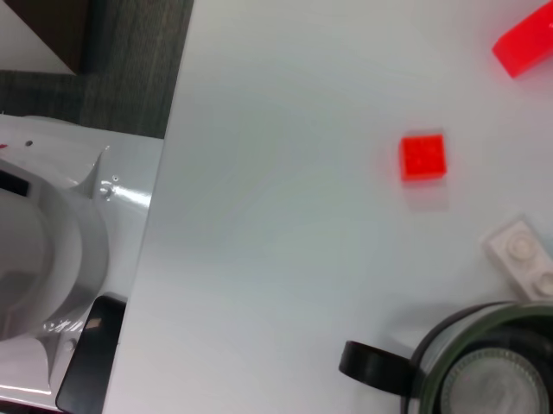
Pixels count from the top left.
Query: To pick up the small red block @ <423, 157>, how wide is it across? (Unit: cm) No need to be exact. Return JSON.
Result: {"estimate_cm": 2}
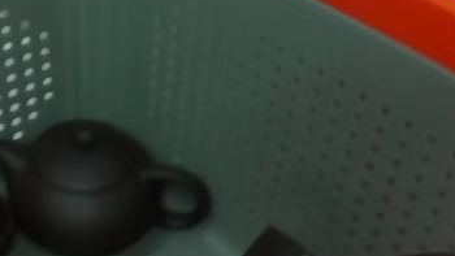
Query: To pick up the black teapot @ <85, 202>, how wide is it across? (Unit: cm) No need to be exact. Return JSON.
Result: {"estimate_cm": 8}
